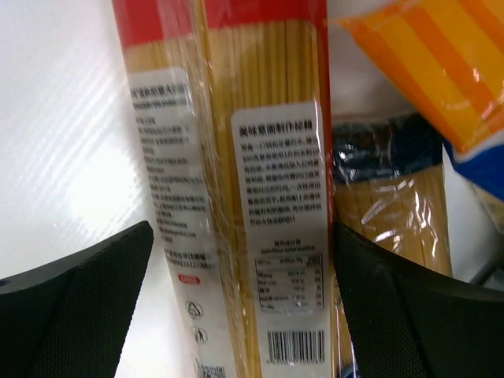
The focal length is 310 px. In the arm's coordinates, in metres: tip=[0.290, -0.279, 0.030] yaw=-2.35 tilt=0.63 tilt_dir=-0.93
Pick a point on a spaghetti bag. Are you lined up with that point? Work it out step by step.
Spaghetti bag: pixel (268, 198)
Where the gripper would land, going straight down: (239, 226)
Error right in the picture ≈ 0.010 m
Error up in the picture ≈ 0.020 m
Picture right, in the arm's axes = (cos(yaw), sin(yaw)) = (cos(-2.35), sin(-2.35)) = (-0.703, -0.711)
Picture up, in the arm's axes = (-sin(yaw), cos(yaw)) = (0.711, -0.703)
Move = error right × picture right + error up × picture up = 0.010 × (-0.703, -0.711) + 0.020 × (0.711, -0.703) = (0.007, -0.021) m
Goal = tip + move = (0.290, -0.279) + (0.007, -0.021) = (0.297, -0.300) m
Length of the move = √(0.007² + (-0.021)²) = 0.022 m
Lined up (within 0.02 m)? 0.022 ≥ 0.02, so no
